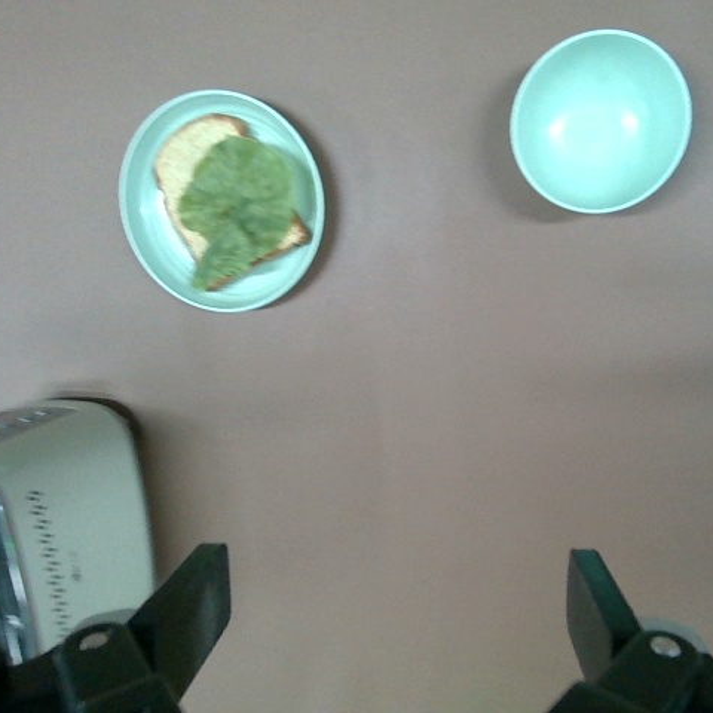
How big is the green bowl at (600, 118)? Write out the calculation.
Physical span ≈ 13.5 cm
Edges: (600, 30), (600, 211)
Apparent span = 211 − 30 = 181 px
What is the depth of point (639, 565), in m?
0.57
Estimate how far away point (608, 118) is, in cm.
48.3
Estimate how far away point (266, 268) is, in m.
0.56
